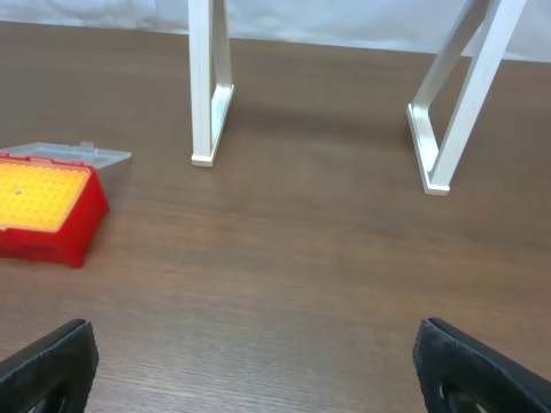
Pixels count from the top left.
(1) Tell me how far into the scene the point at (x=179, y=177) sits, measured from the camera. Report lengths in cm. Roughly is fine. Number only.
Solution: 44
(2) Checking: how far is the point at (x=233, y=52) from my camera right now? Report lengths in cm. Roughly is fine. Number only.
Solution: 64
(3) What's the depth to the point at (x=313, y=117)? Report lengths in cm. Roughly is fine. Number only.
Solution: 53
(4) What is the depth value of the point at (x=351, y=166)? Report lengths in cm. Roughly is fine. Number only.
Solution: 48
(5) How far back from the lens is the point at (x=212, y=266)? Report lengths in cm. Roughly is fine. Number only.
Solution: 37
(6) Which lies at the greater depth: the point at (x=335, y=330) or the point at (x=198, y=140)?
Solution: point at (x=198, y=140)
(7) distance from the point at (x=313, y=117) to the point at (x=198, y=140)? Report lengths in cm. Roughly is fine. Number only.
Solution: 18
